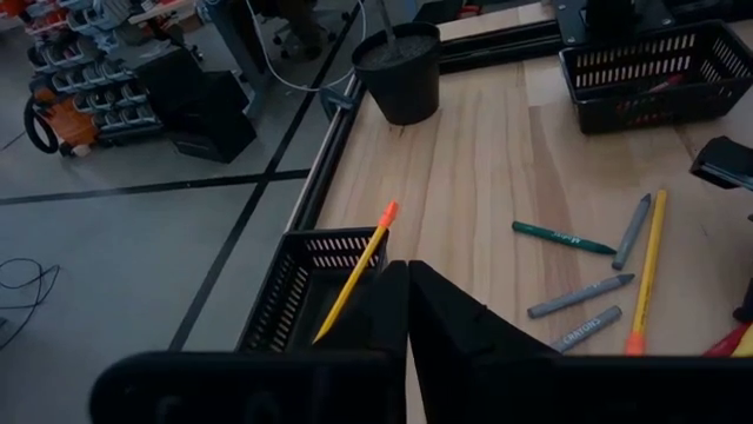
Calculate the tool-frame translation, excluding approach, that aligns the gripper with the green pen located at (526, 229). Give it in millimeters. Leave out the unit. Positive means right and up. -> +128, -78
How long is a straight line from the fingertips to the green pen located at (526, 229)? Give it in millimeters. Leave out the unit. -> 280
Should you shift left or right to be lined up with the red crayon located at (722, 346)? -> right
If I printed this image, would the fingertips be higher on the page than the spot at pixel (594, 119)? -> no
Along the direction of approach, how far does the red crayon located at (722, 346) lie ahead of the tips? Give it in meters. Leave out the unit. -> 0.113
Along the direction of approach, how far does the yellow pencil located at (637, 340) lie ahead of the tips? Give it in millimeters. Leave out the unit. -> 125
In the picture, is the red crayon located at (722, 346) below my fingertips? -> yes
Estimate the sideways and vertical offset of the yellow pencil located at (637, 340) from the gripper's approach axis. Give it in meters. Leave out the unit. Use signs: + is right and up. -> +0.172, -0.119
